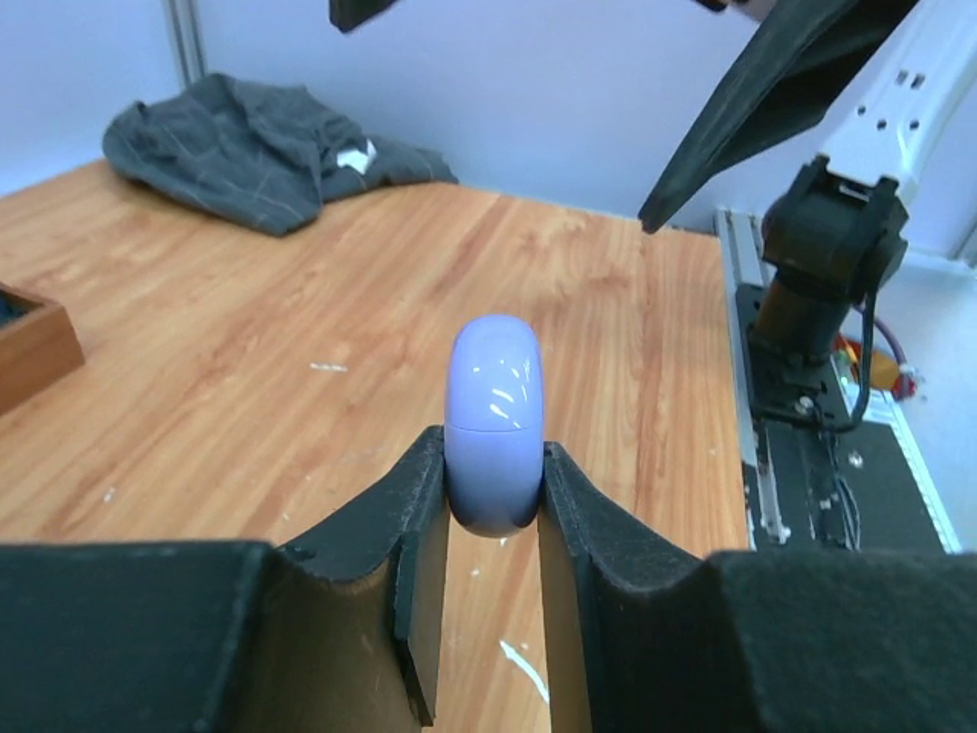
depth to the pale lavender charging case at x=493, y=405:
11.4 cm
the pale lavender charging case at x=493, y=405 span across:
1.9 cm
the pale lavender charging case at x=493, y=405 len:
4.6 cm
